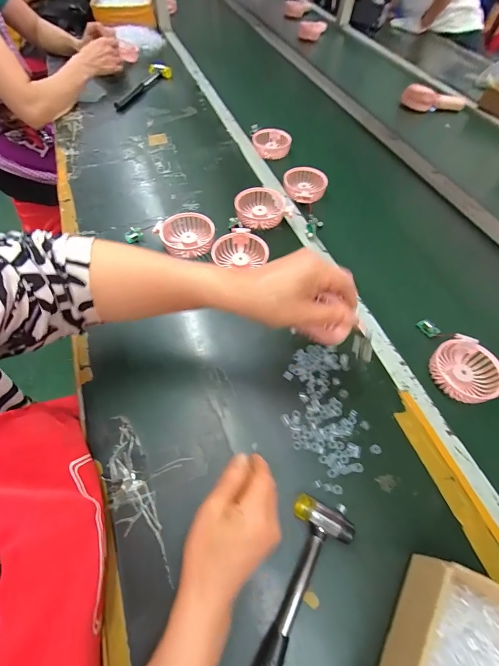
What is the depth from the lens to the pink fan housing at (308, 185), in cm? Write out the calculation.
Edge pixels: (283, 185), (328, 185)
Physical span parallel to the image plane ≈ 9.7 cm
Span in the image = 328 − 283 = 45 px
Focal length ≈ 310 px
Distance = focal length × physical span / span in the image = 310 × 9.7 / 45 = 66.8 cm
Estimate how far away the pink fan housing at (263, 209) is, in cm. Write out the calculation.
Edge pixels: (234, 208), (291, 208)
Physical span parallel to the image plane ≈ 11.0 cm
Span in the image = 291 − 234 = 57 px
Distance = focal length × physical span / span in the image = 310 × 11.0 / 57 = 59.8 cm
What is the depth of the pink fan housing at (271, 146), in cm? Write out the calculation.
Edge pixels: (251, 141), (291, 141)
Physical span parallel to the image plane ≈ 9.9 cm
Span in the image = 291 − 251 = 40 px
Distance = focal length × physical span / span in the image = 310 × 9.9 / 40 = 76.7 cm
